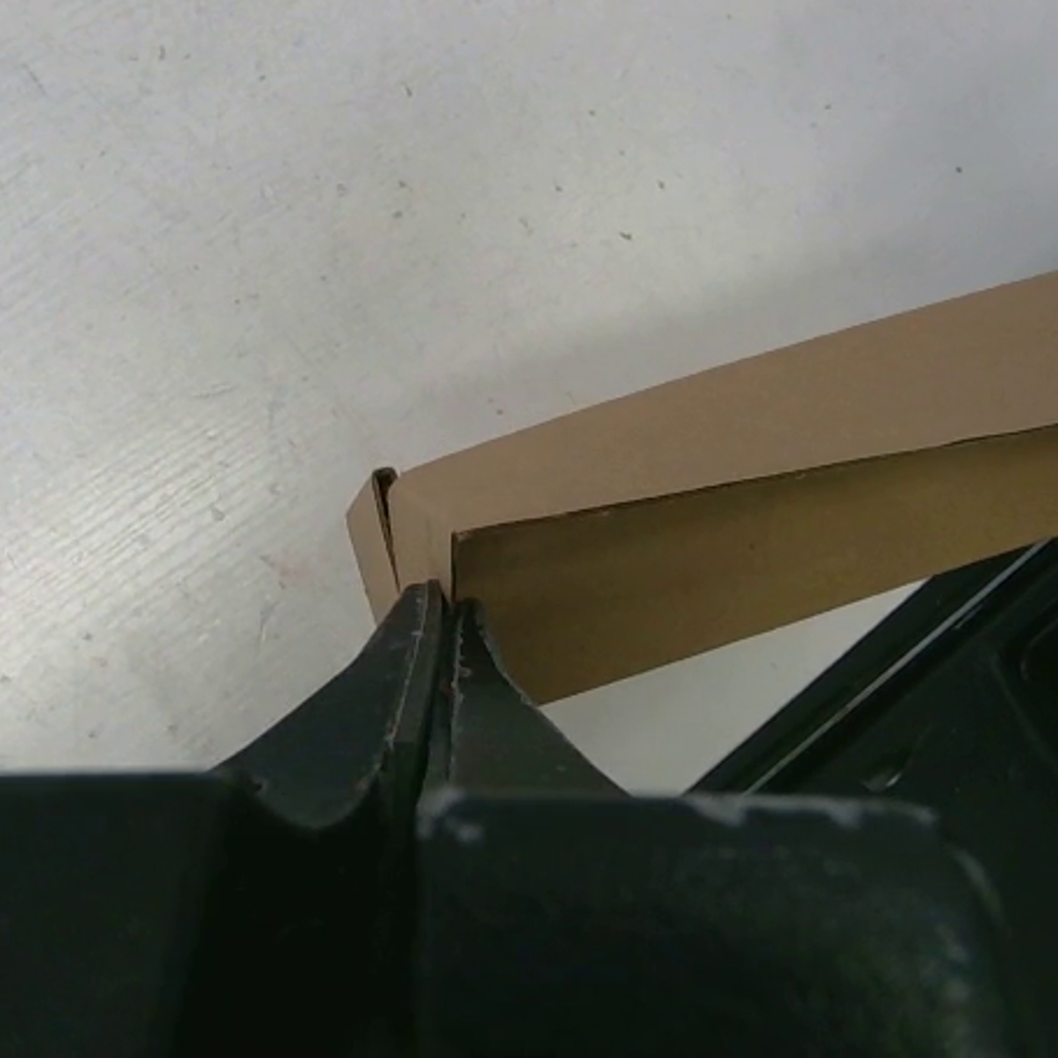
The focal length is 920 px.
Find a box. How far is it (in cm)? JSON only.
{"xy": [635, 533], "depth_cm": 17.8}
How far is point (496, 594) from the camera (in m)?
0.173
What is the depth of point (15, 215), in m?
0.251
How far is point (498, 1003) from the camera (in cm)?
2.9
